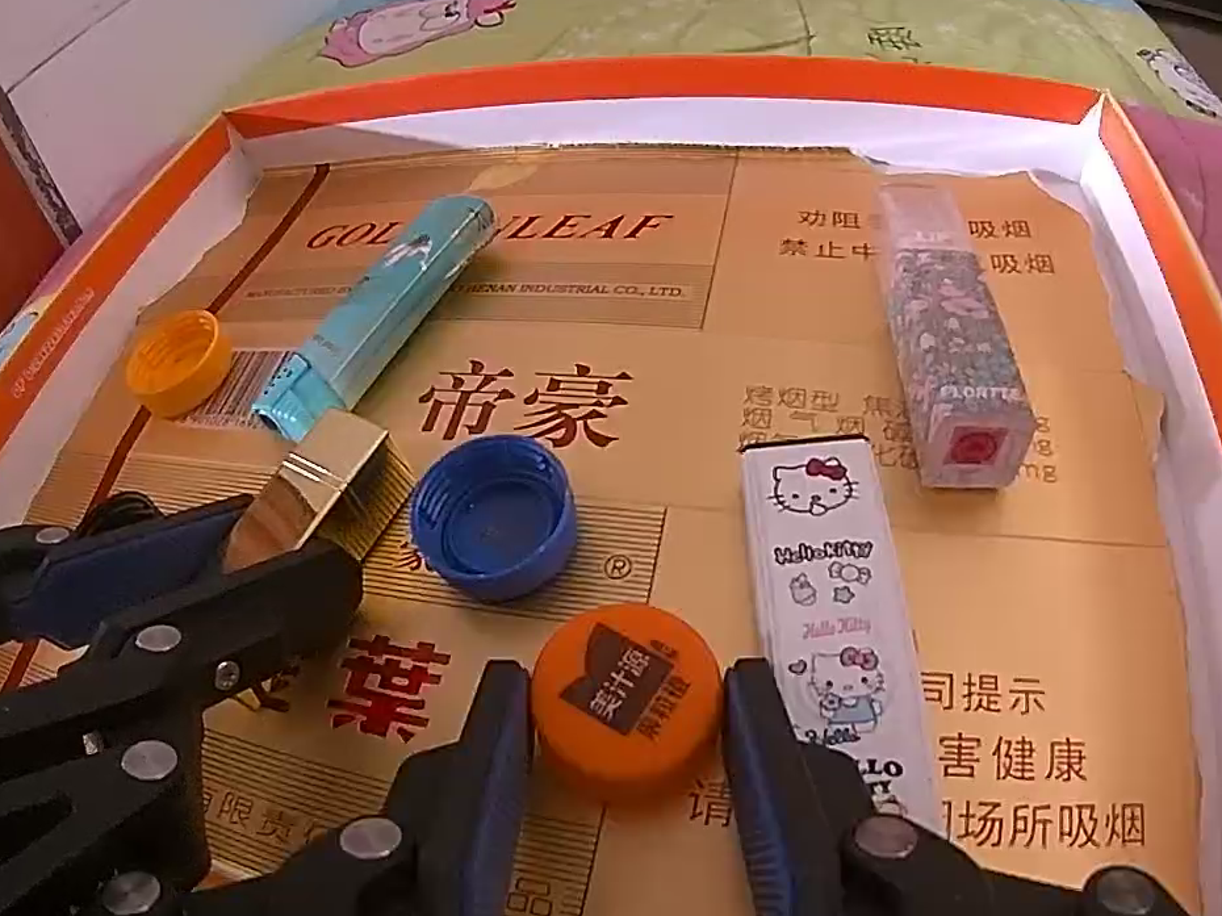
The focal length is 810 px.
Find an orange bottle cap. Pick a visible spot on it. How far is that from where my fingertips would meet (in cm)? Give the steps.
Where the fingertips would meet: pixel (639, 697), depth ≈ 12.9 cm
Orange bottle cap: pixel (627, 701), depth ≈ 11.6 cm
Ahead = object depth - fingertip depth = 11.6 - 12.9 = -1.3 cm
Right of the fingertips ≈ -0.2 cm
Down from the fingertips ≈ -0.3 cm
Total distance = √(ahead² + right² + down²) = √((-1.3)² + (-0.2)² + (-0.3)²) = 1.3 cm
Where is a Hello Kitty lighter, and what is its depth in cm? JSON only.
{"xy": [831, 609], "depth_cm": 12.6}
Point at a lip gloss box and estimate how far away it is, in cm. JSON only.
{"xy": [949, 334], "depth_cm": 14.7}
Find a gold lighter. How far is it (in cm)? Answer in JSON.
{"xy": [338, 465], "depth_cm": 15.0}
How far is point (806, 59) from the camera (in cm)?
20.6
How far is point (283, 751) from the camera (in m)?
0.135
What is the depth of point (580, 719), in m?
0.115
